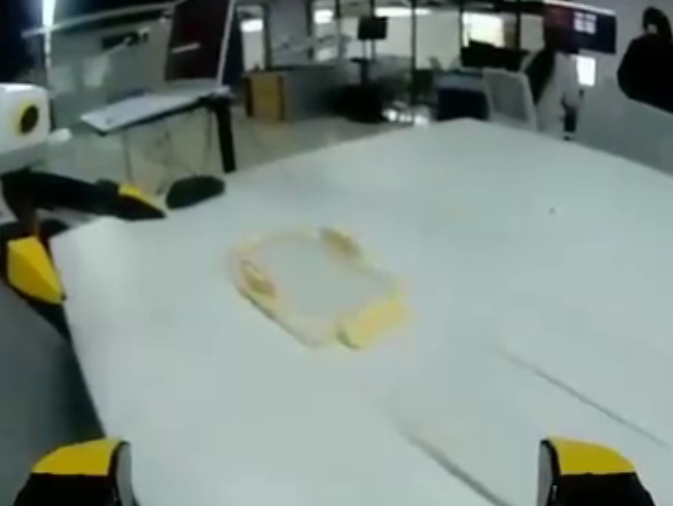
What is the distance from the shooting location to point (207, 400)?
0.251 metres

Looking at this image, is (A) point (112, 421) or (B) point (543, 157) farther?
(B) point (543, 157)

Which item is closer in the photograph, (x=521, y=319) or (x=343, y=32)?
(x=521, y=319)

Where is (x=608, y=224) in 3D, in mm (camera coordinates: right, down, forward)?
(405, -44, 483)

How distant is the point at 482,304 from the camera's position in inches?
13.33

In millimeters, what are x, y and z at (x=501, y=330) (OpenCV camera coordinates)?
(138, 64, 305)

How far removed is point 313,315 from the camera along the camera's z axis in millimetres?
331

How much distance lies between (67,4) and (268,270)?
610.9cm

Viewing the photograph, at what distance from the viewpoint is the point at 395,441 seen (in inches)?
8.67

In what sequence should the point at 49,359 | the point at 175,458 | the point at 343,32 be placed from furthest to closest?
the point at 343,32 > the point at 49,359 > the point at 175,458

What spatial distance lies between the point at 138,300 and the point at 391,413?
0.884 feet

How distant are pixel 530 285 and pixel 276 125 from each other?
16.535ft

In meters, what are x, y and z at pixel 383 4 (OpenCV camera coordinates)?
(0.750, -3.867, 5.225)

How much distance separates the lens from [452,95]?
3946mm

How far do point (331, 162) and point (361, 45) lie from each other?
5.412 metres

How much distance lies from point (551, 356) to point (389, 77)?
224.22 inches

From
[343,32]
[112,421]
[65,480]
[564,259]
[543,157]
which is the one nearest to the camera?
[65,480]

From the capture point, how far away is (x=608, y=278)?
360 mm

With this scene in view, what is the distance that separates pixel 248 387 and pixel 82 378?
151 millimetres

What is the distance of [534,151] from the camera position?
839 millimetres

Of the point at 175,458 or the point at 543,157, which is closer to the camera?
the point at 175,458

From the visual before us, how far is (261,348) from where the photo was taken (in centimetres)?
29.9

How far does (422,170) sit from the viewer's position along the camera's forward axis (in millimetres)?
688
